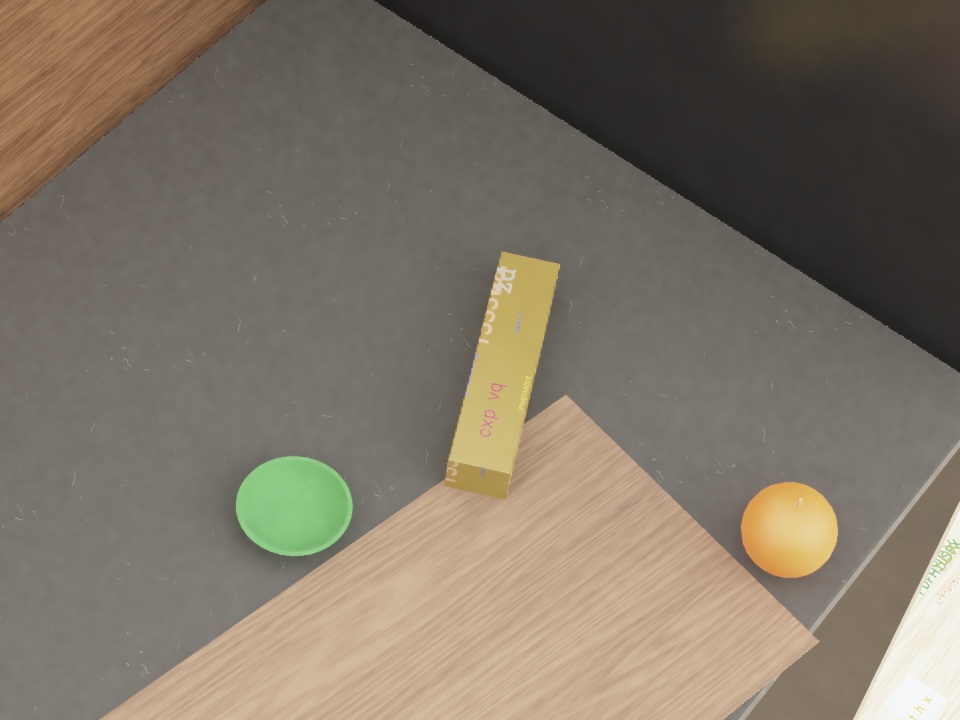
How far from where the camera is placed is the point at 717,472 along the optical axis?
171.3cm

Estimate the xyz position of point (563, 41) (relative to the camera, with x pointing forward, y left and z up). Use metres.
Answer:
(1.840, -0.065, 0.248)

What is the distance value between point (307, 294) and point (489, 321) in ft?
0.477

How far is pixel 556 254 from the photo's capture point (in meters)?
1.815

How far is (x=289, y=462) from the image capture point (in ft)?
5.463

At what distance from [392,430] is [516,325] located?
11.9 cm

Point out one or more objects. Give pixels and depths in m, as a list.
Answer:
- box (502,376): 1.699 m

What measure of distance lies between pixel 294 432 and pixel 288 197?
21.7cm

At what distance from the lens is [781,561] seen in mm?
1628

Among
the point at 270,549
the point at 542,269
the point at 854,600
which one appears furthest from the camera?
the point at 854,600

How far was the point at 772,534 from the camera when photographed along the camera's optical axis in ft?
5.328

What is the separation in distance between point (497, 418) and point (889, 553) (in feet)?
1.599

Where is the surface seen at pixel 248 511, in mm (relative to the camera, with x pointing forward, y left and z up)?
(1647, 162, -106)

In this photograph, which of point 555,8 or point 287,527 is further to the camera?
point 555,8

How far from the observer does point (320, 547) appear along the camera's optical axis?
162.6cm

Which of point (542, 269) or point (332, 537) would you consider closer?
point (332, 537)

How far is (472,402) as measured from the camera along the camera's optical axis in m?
1.684

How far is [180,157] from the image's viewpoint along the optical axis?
1.837 metres
